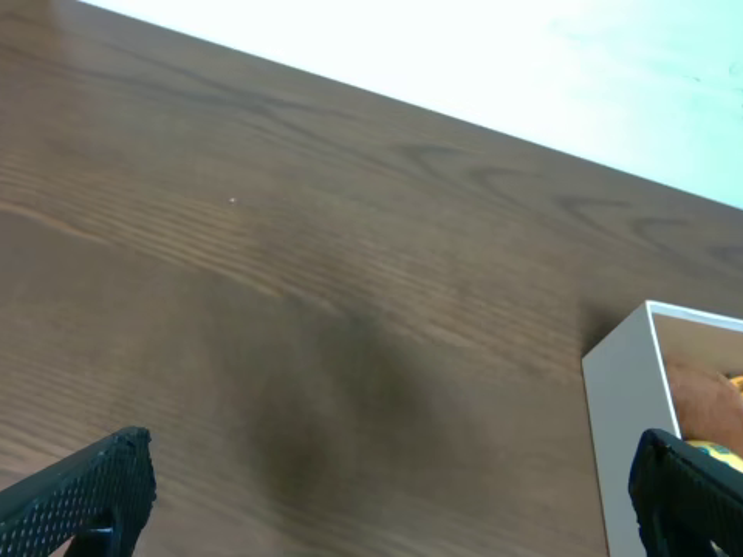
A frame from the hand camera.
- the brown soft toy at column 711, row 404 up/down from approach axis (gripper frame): 0.168 m down
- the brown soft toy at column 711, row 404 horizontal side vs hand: Right
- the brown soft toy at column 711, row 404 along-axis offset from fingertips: 0.214 m
